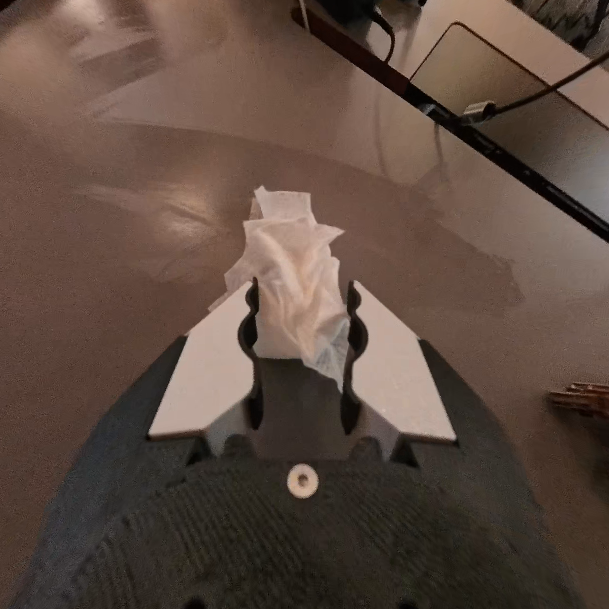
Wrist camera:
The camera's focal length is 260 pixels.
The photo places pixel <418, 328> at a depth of 0.193 metres.
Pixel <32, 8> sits 0.196 metres from the camera.
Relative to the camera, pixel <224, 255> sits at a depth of 0.184 metres.
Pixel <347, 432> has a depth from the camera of 0.164 metres.
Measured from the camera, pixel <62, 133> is 0.183 metres away.
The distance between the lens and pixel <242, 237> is 0.188 metres.
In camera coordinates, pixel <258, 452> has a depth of 0.164 metres.
